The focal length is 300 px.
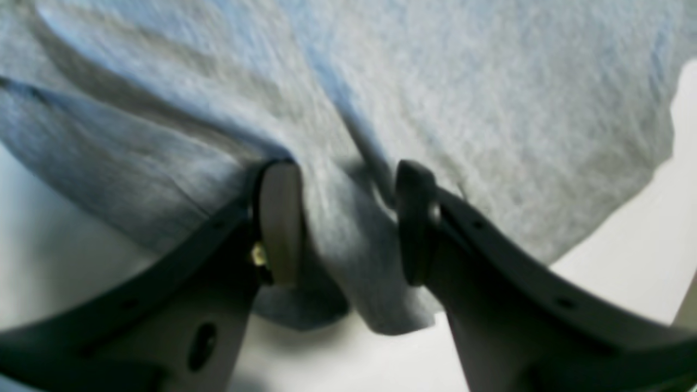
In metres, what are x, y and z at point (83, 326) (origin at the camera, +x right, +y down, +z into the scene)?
(-0.043, 0.021, 0.048)

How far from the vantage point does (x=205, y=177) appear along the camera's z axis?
90 mm

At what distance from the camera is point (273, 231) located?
0.260 ft

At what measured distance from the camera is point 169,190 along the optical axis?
3.53 inches

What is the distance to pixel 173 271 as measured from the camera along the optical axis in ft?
0.200

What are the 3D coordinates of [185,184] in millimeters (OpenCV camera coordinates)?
(-49, -4, 90)

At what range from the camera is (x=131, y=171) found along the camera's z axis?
8.7cm

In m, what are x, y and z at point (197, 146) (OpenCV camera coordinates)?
(-0.046, -0.015, 0.090)

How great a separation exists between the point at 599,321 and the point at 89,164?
0.125 meters

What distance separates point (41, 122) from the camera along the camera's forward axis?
8.0cm

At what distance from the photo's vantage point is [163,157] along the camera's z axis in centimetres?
8.9

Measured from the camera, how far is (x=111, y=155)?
0.281ft

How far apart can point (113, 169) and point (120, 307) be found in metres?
0.052

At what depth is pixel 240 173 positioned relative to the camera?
0.094 meters
